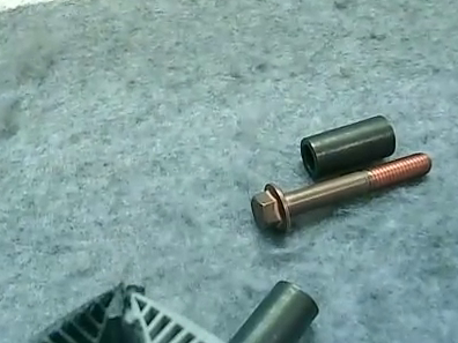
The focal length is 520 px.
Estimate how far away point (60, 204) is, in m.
0.24
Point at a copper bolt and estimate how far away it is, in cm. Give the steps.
Pixel: (274, 207)
Edge pixels: (252, 212), (420, 177)
Apparent span = sqrt((420 - 252)^2 + (212 - 177)^2) = 172 px
Actual span: about 7.2 cm
Distance = focal length * actual span / apparent span = 520 * 7.2 / 172 = 21.8 cm
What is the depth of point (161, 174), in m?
0.24
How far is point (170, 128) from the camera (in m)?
0.25
